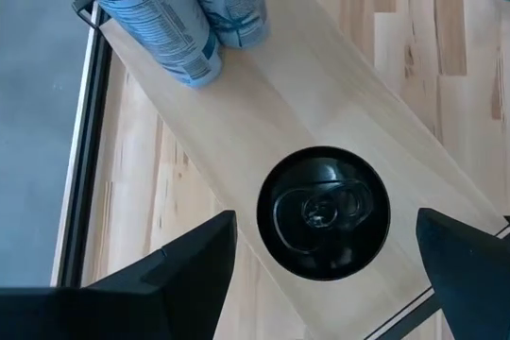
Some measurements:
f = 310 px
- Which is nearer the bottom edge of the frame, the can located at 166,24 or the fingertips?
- The fingertips.
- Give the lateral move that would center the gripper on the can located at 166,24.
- Left 9.8 centimetres.
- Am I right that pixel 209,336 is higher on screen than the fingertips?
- No.
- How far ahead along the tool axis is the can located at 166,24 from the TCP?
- 12.8 centimetres.
